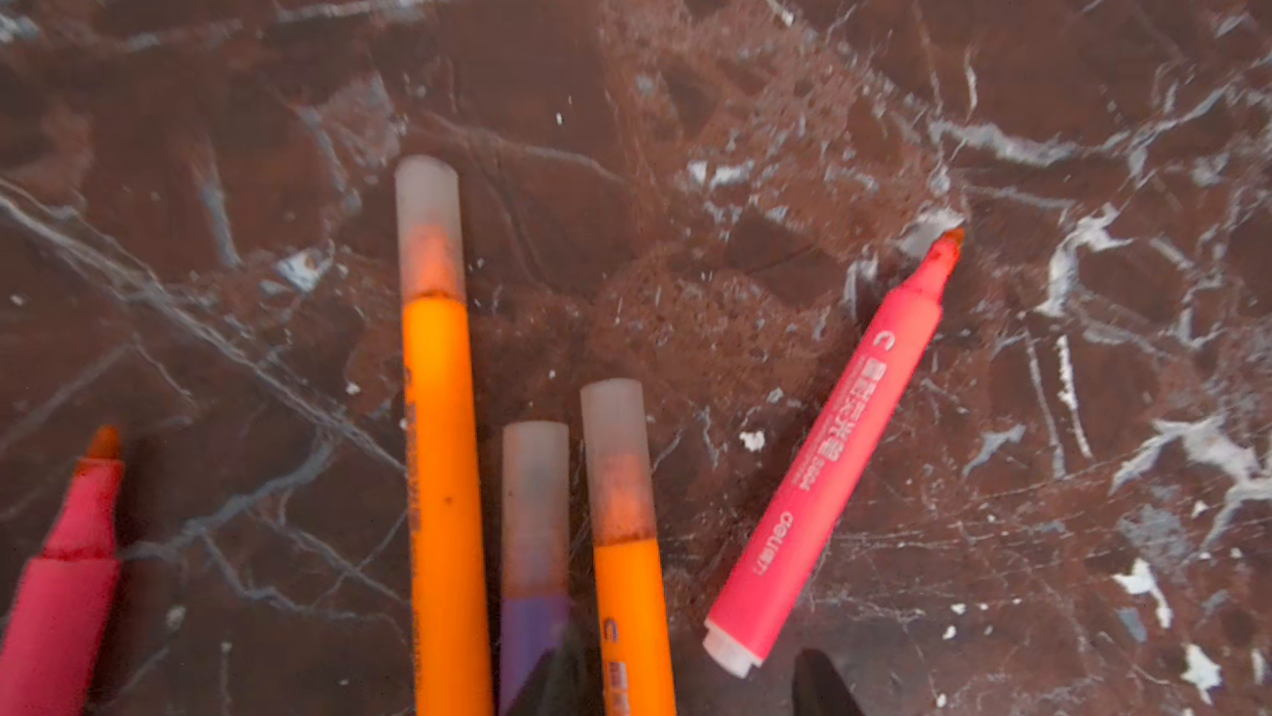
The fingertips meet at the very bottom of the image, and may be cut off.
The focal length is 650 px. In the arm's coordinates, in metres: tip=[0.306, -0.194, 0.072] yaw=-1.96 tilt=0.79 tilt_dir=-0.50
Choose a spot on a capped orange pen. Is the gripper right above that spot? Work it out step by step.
Capped orange pen: at (634, 646)
Where the gripper would land: (651, 645)
Offset right in the picture ≈ -0.003 m
Offset up in the picture ≈ 0.000 m
Picture right, in the arm's axes = (cos(yaw), sin(yaw)) = (cos(-1.96), sin(-1.96)) = (-0.379, -0.925)
Picture up, in the arm's axes = (-sin(yaw), cos(yaw)) = (0.925, -0.379)
Move = offset right × picture right + offset up × picture up = -0.003 × (-0.379, -0.925) + 0.000 × (0.925, -0.379) = (0.001, 0.003) m
Target = tip + move = (0.306, -0.194) + (0.001, 0.003) = (0.307, -0.191) m
Length of the move = √(0.001² + 0.003²) = 0.003 m
Lined up (within 0.02 m)? 0.003 < 0.02, so yes
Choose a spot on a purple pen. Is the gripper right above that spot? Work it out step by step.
Purple pen: at (533, 545)
Where the gripper would land: (651, 645)
Offset right in the picture ≈ -0.026 m
Offset up in the picture ≈ 0.019 m
Picture right, in the arm's axes = (cos(yaw), sin(yaw)) = (cos(-1.96), sin(-1.96)) = (-0.379, -0.925)
Picture up, in the arm's axes = (-sin(yaw), cos(yaw)) = (0.925, -0.379)
Move = offset right × picture right + offset up × picture up = -0.026 × (-0.379, -0.925) + 0.019 × (0.925, -0.379) = (0.027, 0.017) m
Target = tip + move = (0.306, -0.194) + (0.027, 0.017) = (0.333, -0.177) m
Length of the move = √(0.027² + 0.017²) = 0.032 m
Lined up (within 0.02 m)? 0.032 ≥ 0.02, so no
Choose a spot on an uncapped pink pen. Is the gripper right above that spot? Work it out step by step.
Uncapped pink pen: at (824, 455)
Where the gripper would land: (651, 645)
Offset right in the picture ≈ 0.041 m
Offset up in the picture ≈ 0.039 m
Picture right, in the arm's axes = (cos(yaw), sin(yaw)) = (cos(-1.96), sin(-1.96)) = (-0.379, -0.925)
Picture up, in the arm's axes = (-sin(yaw), cos(yaw)) = (0.925, -0.379)
Move = offset right × picture right + offset up × picture up = 0.041 × (-0.379, -0.925) + 0.039 × (0.925, -0.379) = (0.021, -0.053) m
Target = tip + move = (0.306, -0.194) + (0.021, -0.053) = (0.327, -0.247) m
Length of the move = √(0.021² + (-0.053)²) = 0.057 m
Lined up (within 0.02 m)? 0.057 ≥ 0.02, so no
